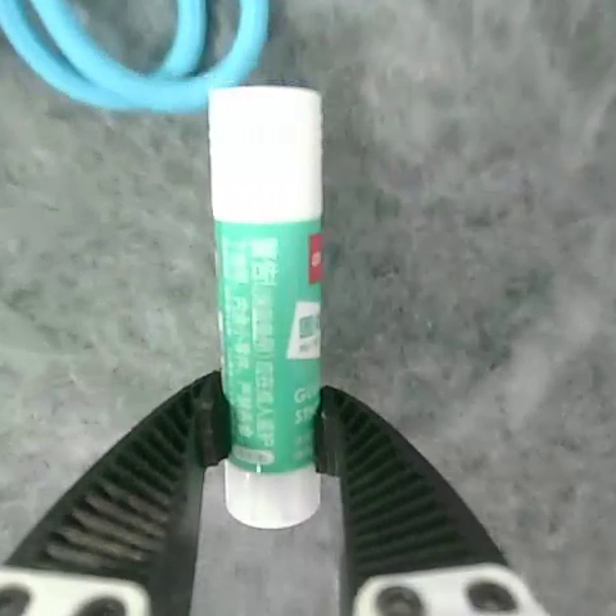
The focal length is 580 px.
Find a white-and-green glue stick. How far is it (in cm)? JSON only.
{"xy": [266, 257], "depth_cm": 10.5}
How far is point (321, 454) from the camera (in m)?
0.118
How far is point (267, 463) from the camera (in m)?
0.120
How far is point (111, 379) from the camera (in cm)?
14.3
